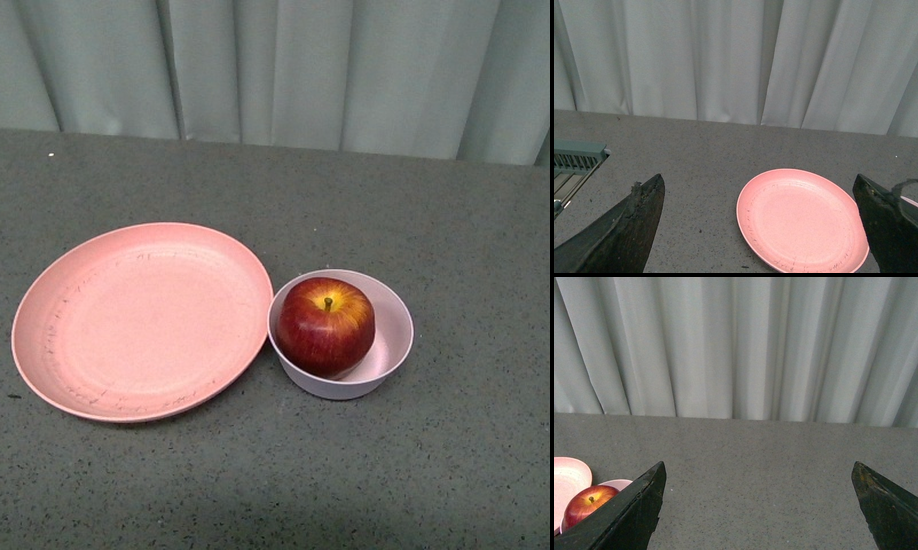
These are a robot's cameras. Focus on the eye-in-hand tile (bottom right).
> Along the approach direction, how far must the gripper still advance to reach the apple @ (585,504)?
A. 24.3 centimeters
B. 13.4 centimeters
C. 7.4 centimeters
B
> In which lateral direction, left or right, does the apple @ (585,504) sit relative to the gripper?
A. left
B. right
A
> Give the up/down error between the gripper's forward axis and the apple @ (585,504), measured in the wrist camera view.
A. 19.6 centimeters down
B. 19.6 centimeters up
A
